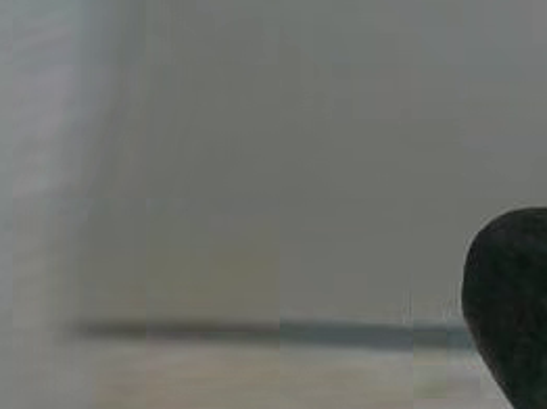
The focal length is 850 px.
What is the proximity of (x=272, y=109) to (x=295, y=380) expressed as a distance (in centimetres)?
6.8

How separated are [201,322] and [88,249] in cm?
3.1

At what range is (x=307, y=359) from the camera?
7.65 inches

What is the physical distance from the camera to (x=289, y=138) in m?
0.17

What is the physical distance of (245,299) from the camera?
0.18 metres

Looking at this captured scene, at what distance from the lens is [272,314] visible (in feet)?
0.61

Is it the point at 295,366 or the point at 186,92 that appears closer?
the point at 186,92

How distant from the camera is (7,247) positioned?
0.16 metres

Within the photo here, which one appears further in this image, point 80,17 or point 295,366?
point 295,366

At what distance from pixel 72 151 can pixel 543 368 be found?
0.09 m

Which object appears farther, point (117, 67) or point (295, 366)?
point (295, 366)

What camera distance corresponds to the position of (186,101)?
15.6 cm

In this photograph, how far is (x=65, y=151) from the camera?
6.05 inches

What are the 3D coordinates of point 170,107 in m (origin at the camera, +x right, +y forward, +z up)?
(-0.019, 0.155, 0.018)

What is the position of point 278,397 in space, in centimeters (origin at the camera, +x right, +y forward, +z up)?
(0.1, 19.7, -4.4)

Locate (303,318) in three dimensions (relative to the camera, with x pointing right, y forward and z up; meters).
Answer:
(0.006, 0.188, -0.024)

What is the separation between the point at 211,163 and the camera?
0.16m

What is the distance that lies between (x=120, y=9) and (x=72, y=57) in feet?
0.04

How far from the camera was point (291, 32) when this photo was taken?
0.508ft

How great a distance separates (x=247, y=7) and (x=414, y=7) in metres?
0.03

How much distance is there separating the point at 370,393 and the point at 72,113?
0.325ft
